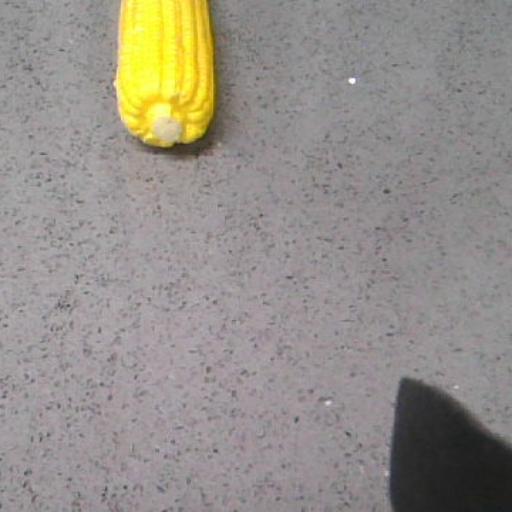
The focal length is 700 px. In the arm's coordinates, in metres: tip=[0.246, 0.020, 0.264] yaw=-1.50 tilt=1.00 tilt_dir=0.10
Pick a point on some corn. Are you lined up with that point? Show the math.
Corn: at (165, 71)
Spot straight below the gripper: below the picture
Gap right in the picture: about -0.004 m
Gap up in the picture: about 0.234 m
Picture right, in the arm's axes = (cos(yaw), sin(yaw)) = (cos(-1.50), sin(-1.50)) = (0.071, -0.997)
Picture up, in the arm's axes = (-sin(yaw), cos(yaw)) = (0.997, 0.071)
Move = gap right * picture right + gap up * picture up = -0.004 * (0.071, -0.997) + 0.234 * (0.997, 0.071) = (0.233, 0.021) m
New position = tip + move = (0.246, 0.020) + (0.233, 0.021) = (0.479, 0.041) m
Distance to move = sqrt(0.233^2 + 0.021^2) = 0.234 m
Lined up (within 0.02 m)? 0.234 >= 0.02, so no
